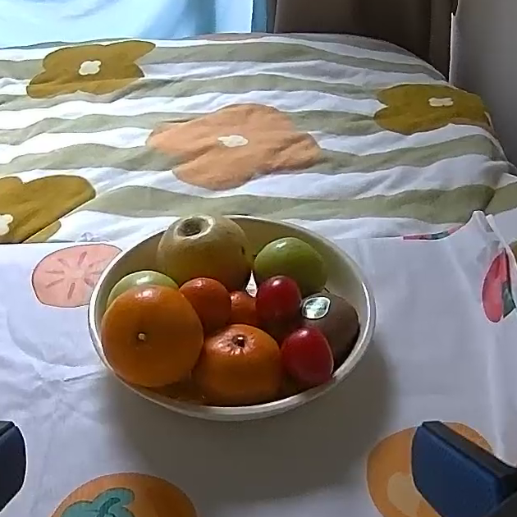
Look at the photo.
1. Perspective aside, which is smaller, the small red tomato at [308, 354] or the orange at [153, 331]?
The small red tomato.
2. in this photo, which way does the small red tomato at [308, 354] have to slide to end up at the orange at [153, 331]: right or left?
Left.
